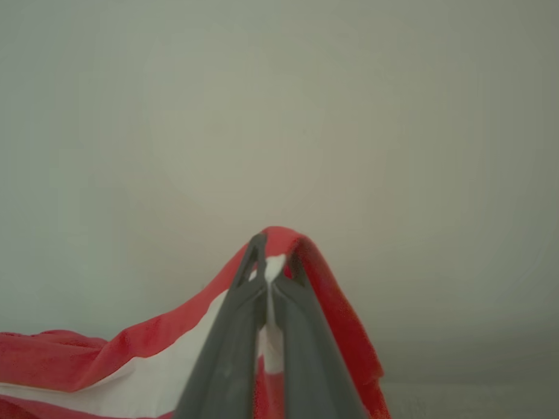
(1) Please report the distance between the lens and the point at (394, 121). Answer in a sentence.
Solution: I'd estimate 19.6 cm.
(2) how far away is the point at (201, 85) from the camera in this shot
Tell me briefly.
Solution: 20.3 cm, roughly.
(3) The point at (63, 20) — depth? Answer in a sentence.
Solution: It's about 19.3 cm away.
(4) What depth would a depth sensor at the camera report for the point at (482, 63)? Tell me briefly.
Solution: 17.0 cm.
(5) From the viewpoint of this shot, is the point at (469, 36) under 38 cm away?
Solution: yes
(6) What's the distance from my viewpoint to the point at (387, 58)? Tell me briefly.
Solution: 17.7 cm or so.
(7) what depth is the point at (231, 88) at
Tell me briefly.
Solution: Looks like 20.2 cm.
